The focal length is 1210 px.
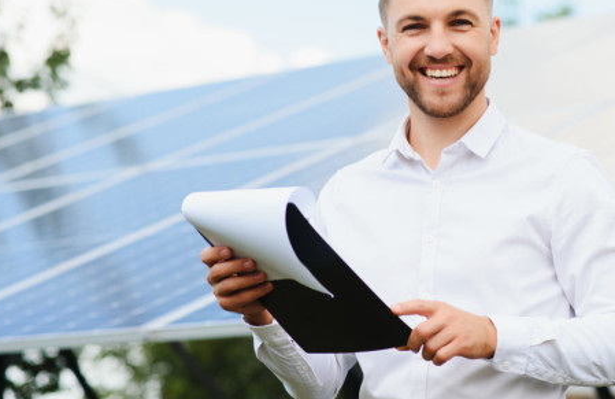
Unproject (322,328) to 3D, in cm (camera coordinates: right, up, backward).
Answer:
(3, -29, -274)

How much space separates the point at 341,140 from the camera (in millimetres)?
7222

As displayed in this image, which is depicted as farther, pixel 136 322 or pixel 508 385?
pixel 136 322

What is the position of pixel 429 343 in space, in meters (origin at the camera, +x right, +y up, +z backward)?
(0.25, -0.29, -2.48)

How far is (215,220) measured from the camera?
2633mm

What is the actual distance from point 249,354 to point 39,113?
10.7 m

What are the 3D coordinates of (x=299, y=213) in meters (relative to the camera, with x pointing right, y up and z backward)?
(-0.02, -0.03, -2.56)

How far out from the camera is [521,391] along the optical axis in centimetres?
272

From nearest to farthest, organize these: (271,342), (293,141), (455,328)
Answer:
(455,328)
(271,342)
(293,141)

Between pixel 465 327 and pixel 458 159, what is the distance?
587 mm

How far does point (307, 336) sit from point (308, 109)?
5668mm

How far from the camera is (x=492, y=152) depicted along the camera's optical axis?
293cm

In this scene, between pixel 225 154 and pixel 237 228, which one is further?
pixel 225 154

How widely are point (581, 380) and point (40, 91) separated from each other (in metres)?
14.3

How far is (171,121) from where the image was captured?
927cm

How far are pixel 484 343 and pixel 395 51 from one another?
0.76 meters

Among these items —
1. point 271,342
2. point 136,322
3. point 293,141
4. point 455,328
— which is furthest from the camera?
point 293,141

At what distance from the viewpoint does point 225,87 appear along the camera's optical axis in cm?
1002

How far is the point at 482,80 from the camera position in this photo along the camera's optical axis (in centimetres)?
286

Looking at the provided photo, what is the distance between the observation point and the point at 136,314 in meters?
5.35

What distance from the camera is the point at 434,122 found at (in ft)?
9.81

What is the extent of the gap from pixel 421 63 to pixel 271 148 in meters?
4.75

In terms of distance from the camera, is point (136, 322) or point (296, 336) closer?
point (296, 336)
